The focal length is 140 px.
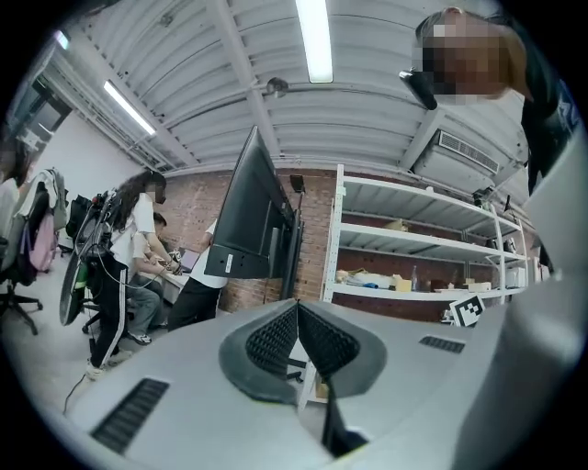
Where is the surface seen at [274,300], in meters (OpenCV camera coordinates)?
(-0.244, 0.783, 1.505)

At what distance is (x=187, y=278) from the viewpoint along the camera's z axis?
106.4cm

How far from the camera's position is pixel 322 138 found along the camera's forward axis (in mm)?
1748

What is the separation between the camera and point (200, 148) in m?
2.178

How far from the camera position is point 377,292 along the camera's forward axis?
788 mm

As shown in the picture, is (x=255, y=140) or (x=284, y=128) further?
(x=284, y=128)

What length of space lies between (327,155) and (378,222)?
1328mm

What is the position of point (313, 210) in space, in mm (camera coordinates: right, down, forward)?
(236, -293, 1739)

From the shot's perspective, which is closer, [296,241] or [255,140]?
[255,140]

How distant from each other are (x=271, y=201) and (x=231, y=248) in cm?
39.4

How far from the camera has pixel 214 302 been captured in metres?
1.050

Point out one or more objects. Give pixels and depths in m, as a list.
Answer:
- white shelving [414,238]: 0.832 m

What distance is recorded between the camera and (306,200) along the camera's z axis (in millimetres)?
1796

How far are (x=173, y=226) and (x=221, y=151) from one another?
169.7cm

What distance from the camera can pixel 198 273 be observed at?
906 millimetres

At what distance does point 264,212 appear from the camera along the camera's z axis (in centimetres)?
70.8

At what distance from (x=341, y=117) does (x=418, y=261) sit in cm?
200.1

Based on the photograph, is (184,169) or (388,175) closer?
(388,175)
